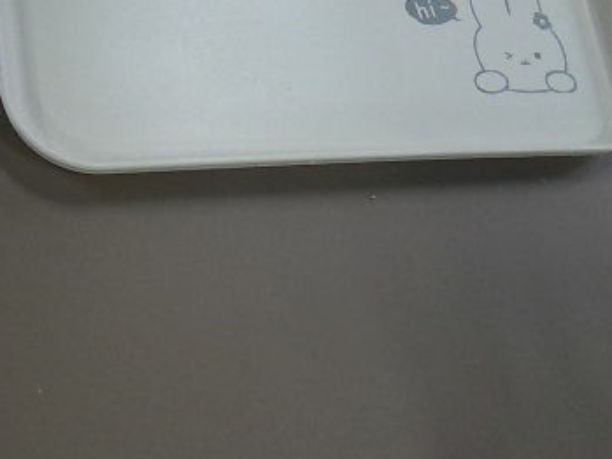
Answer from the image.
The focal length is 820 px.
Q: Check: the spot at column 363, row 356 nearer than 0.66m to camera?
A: Yes
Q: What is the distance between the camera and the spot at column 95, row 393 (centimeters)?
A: 28.6
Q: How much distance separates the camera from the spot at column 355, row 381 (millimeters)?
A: 328
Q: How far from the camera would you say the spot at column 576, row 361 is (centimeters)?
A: 37.4
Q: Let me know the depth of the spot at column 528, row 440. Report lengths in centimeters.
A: 35.2
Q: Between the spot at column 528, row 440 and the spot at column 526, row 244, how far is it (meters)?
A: 0.089
